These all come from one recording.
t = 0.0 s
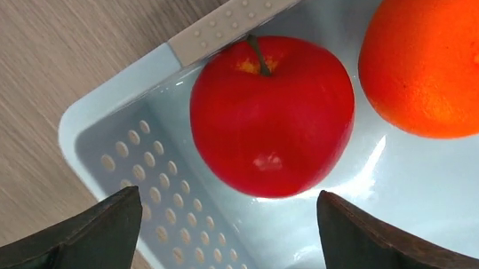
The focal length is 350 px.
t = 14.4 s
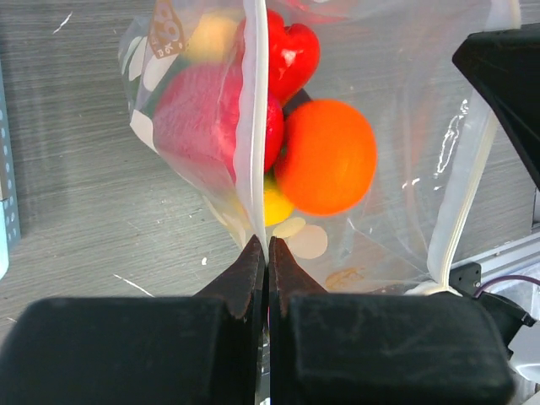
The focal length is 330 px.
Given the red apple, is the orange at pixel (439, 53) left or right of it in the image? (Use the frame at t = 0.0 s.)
Right.

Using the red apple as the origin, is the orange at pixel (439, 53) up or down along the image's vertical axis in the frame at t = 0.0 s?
Up.

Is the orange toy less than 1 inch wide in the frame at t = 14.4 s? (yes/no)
No.

